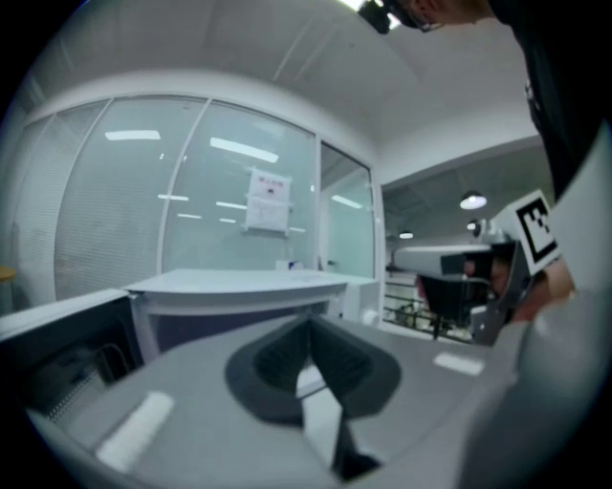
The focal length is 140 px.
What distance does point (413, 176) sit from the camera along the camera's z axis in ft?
4.820

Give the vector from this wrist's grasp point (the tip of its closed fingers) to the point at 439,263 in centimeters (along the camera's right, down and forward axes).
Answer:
(11.9, -3.6, -0.1)

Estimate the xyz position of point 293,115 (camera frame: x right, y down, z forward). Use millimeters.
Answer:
(-147, -1346, 1189)

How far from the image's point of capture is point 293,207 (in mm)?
1129

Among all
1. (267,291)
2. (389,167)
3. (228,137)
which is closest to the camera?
(267,291)

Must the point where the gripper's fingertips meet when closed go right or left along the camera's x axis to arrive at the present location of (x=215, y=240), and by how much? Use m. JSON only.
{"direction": "left", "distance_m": 0.595}

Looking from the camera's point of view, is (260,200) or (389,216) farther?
(389,216)

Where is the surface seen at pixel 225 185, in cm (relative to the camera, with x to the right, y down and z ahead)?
(-56.4, -40.7, 87.2)

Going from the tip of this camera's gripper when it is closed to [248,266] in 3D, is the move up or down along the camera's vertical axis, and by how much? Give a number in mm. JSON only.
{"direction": "down", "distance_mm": 98}

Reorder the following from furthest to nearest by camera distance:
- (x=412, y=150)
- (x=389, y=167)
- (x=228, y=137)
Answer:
(x=389, y=167) > (x=412, y=150) > (x=228, y=137)

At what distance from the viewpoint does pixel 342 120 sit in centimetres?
157.6

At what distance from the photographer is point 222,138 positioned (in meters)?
0.857

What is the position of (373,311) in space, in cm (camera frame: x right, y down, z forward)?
(13.5, 13.8, 26.4)

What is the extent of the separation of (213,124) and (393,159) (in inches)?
83.49

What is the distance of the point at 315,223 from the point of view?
3.948ft

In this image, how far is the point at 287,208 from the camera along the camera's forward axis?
1.098 m

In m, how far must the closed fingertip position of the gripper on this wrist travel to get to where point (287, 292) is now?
0.104

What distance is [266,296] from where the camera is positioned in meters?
0.188

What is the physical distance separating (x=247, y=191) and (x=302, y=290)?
0.956 metres

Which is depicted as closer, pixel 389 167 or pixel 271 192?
pixel 271 192

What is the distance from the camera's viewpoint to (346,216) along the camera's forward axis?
2005mm

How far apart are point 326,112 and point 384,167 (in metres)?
1.097

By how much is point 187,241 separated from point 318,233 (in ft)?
3.170

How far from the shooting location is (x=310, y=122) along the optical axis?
4.237 ft

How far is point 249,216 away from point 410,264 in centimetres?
98.8

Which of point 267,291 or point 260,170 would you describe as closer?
point 267,291

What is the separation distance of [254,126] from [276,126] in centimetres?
21.4
